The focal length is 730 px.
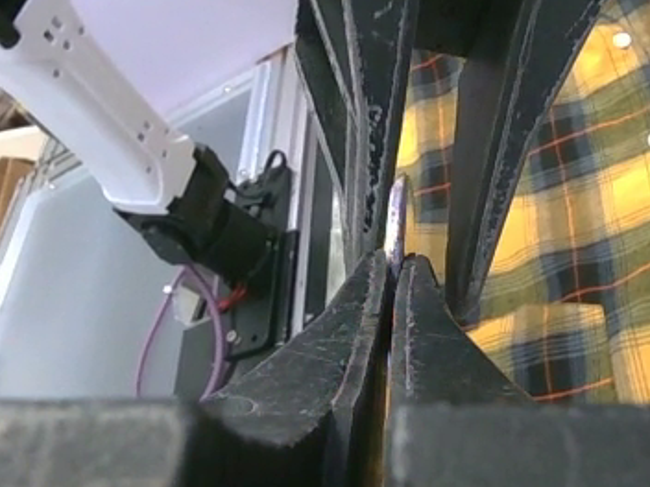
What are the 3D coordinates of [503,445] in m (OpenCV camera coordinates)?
(0.008, 0.009, 0.033)

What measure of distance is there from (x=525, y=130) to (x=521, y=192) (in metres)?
0.40

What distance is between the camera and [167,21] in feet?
2.79

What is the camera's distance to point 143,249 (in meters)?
0.84

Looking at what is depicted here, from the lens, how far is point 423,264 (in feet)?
0.45

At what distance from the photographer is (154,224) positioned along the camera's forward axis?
23.50 inches

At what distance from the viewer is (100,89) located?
50.2cm

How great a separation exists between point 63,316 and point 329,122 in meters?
0.76

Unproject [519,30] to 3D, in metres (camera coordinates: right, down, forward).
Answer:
(0.040, -0.044, 0.145)

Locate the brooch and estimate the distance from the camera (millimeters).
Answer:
[397,224], 150 millimeters

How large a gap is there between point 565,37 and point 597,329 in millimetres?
326

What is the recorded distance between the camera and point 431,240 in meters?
0.57

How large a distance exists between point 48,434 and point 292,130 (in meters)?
0.75

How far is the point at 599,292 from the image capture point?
44.4 centimetres

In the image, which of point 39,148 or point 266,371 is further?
point 39,148

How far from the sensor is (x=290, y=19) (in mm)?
839

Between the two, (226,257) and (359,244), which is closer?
(359,244)

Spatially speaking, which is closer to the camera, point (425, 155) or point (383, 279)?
point (383, 279)
